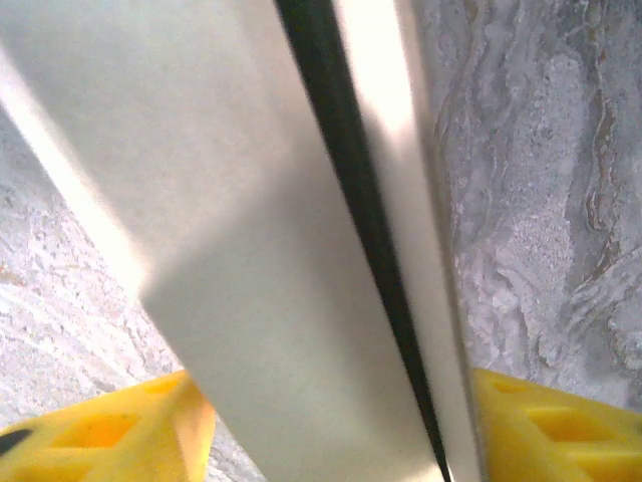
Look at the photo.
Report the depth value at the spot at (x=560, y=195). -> 9.6 inches
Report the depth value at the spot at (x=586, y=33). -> 8.1 inches
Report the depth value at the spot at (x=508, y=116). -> 8.3 inches
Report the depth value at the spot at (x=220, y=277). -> 2.4 inches
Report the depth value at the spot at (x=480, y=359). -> 10.9 inches
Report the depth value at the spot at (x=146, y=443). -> 2.4 inches
